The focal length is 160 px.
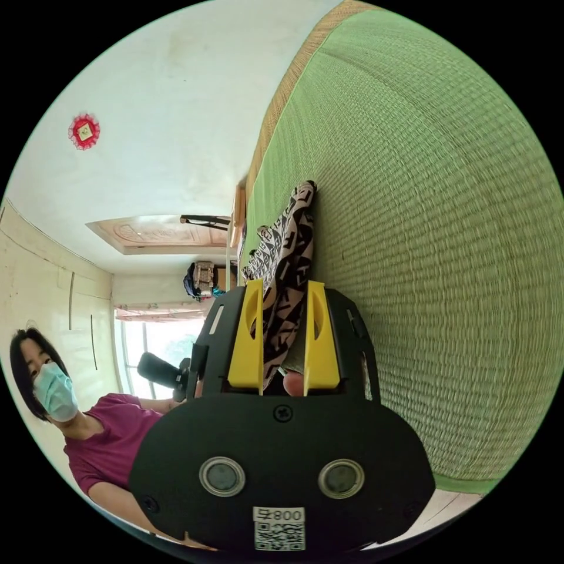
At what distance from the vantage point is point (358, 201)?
164 millimetres

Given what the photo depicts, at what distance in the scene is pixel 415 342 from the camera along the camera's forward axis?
10.1 cm

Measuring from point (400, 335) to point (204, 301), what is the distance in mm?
4028

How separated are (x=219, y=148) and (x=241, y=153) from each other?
0.504ft

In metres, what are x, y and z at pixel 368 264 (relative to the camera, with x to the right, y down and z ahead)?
(0.086, -0.024, 0.155)

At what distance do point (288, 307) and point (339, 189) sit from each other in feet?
0.581

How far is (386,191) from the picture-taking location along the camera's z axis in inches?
4.91

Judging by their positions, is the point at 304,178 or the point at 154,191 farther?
the point at 154,191

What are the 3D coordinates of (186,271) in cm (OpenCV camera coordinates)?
(-227.8, -35.9, 341.8)

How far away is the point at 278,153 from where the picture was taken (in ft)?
1.503

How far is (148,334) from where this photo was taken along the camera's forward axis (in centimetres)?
326.2

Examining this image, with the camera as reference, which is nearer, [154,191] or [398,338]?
[398,338]

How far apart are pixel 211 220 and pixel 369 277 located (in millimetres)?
1888

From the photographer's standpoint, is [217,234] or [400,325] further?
[217,234]

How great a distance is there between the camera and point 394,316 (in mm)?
124

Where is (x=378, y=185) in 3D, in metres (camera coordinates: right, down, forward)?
(0.095, -0.103, 0.134)

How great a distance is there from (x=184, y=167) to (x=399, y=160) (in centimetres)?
138.2

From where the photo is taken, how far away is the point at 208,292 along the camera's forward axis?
9.848 feet

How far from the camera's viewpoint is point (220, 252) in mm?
2744

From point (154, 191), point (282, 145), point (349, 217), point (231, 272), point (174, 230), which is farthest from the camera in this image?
point (231, 272)

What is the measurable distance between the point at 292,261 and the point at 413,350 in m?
0.171

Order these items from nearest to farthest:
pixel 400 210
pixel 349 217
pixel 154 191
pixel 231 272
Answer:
pixel 400 210, pixel 349 217, pixel 154 191, pixel 231 272

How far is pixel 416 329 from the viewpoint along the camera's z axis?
102 millimetres
